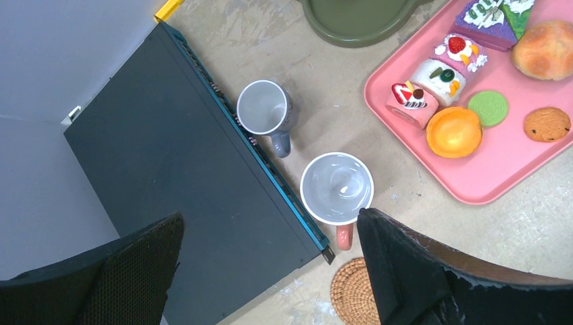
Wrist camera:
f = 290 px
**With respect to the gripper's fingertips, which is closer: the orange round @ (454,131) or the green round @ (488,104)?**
the orange round

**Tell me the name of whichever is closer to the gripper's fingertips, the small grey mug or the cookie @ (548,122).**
the small grey mug

